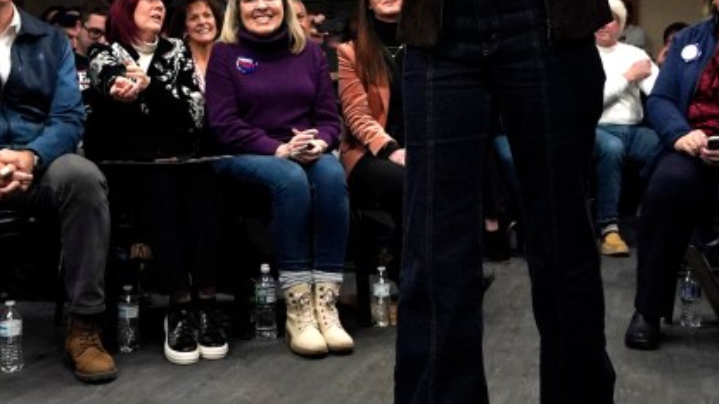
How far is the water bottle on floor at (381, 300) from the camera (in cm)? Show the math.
Edges: (382, 266), (381, 328)
Actual span: about 20.2 cm
Span in the image = sqrt((382 - 381)^2 + (328 - 266)^2) = 62 px
Focal length: about 980 px
Distance from the camera = focal length * actual span / span in the image = 980 * 20.2 / 62 = 319.3 cm
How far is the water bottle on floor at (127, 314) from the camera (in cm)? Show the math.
Edges: (127, 284), (127, 353)
Actual span: about 20.6 cm
Span in the image = 353 - 284 = 69 px
Distance from the camera = focal length * actual span / span in the image = 980 * 20.6 / 69 = 292.6 cm
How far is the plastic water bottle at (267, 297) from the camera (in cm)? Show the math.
Edges: (263, 263), (266, 341)
Actual span: about 24.2 cm
Span in the image = sqrt((266 - 263)^2 + (341 - 263)^2) = 78 px
Distance from the camera = focal length * actual span / span in the image = 980 * 24.2 / 78 = 304.1 cm
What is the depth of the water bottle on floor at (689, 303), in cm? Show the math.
Edges: (689, 269), (689, 329)
Actual span: about 19.4 cm
Span in the image = 329 - 269 = 60 px
Distance from the camera = focal length * actual span / span in the image = 980 * 19.4 / 60 = 316.9 cm
